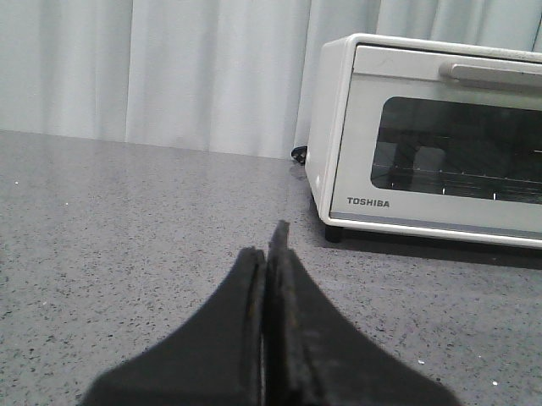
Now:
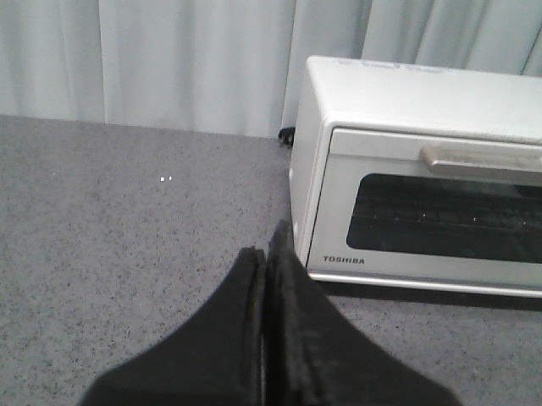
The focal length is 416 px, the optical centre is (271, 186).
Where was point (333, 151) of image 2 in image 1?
[356, 70]
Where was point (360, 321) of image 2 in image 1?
[388, 267]
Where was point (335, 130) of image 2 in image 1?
[359, 46]
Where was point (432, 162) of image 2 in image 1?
[452, 69]
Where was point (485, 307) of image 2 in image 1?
[519, 266]
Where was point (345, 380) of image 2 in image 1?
on the gripper
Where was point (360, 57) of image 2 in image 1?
hidden
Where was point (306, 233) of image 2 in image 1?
[329, 172]
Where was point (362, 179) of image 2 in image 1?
[384, 104]
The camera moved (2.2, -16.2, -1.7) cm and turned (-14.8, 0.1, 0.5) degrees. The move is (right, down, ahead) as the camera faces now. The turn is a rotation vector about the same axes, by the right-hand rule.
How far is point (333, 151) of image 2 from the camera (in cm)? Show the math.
Match in image 1: (356, 70)
Lens distortion: small
Without the rotation = (356, 70) rotated by (14.8, -0.1, -0.5) degrees = (363, -59)
Disparity in y = -59 − 151 = -210 px
Pixels from centre = -59 − 186 = -245 px
Depth = (focal length × move down − pixels from centre × move ahead) ÷ disparity = (416 × (-16.2) − (-245) × (-1.7)) ÷ (-210) = (-6739.2 − 416.5) ÷ (-210) = -7155.7 ÷ (-210) = 34.1 cm
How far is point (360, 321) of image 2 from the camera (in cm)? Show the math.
Match in image 1: (388, 267)
Lens distortion: small
Without the rotation = (388, 267) rotated by (14.8, -0.1, -0.5) degrees = (386, 157)
Disparity in y = 157 − 321 = -164 px
Pixels from centre = 157 − 186 = -29 px
Depth = (focal length × move down − pixels from centre × move ahead) ÷ disparity = (416 × (-16.2) − (-29) × (-1.7)) ÷ (-164) = (-6739.2 − 49.3) ÷ (-164) = -6788.5 ÷ (-164) = 41.4 cm
